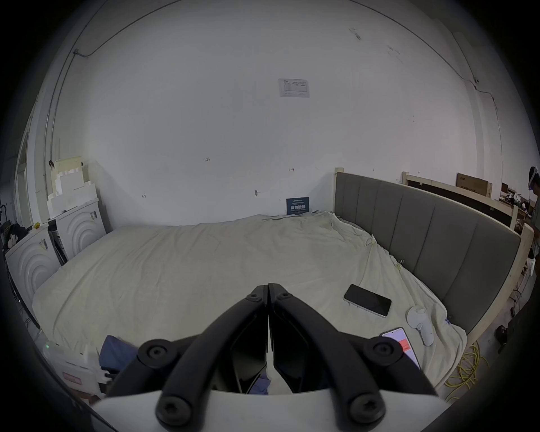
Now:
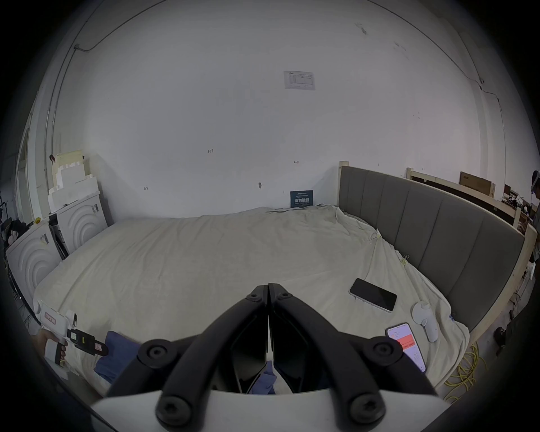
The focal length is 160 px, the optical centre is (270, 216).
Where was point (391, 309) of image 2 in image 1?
[385, 314]
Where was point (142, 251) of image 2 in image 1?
[140, 259]
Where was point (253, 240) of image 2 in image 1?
[250, 248]
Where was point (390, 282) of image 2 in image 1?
[385, 287]
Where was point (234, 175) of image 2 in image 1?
[230, 183]
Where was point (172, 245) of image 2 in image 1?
[170, 253]
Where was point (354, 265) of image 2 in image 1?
[348, 271]
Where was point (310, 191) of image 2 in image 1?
[306, 198]
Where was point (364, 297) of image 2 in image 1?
[358, 303]
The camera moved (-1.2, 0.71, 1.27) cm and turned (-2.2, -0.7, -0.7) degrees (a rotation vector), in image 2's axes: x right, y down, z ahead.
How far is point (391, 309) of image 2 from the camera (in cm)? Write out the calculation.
Same point in image 1: (385, 314)
Lens distortion: too large to triangulate
Depth by eye ≈ 31.5 cm
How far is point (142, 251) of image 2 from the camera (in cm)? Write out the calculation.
Same point in image 1: (140, 259)
Lens distortion: too large to triangulate
Depth by eye ≈ 63.6 cm
